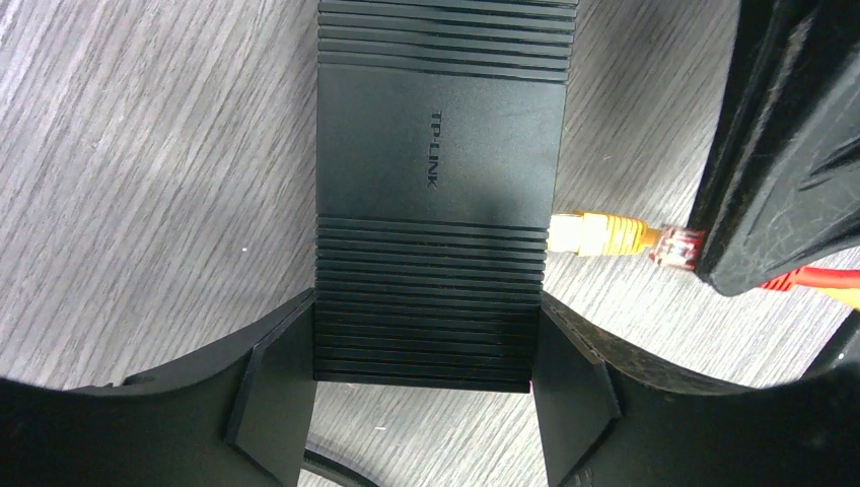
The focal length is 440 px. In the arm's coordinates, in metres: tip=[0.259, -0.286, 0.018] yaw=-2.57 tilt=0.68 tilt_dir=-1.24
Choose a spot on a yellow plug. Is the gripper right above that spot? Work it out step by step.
Yellow plug: pixel (589, 233)
Going straight down, the gripper lands at: (420, 298)
Gap right in the image ~ 0.047 m
Gap up in the image ~ 0.025 m
Image right, in the arm's axes = (cos(yaw), sin(yaw)) = (cos(-2.57), sin(-2.57)) = (-0.841, -0.541)
Image up, in the arm's axes = (-sin(yaw), cos(yaw)) = (0.541, -0.841)
Move = gap right * image right + gap up * image up = 0.047 * (-0.841, -0.541) + 0.025 * (0.541, -0.841) = (-0.026, -0.046) m
Target = tip + move = (0.259, -0.286) + (-0.026, -0.046) = (0.233, -0.332) m
Distance to move = sqrt((-0.026)**2 + (-0.046)**2) = 0.053 m
Lined up (within 0.02 m)? 0.053 >= 0.02, so no
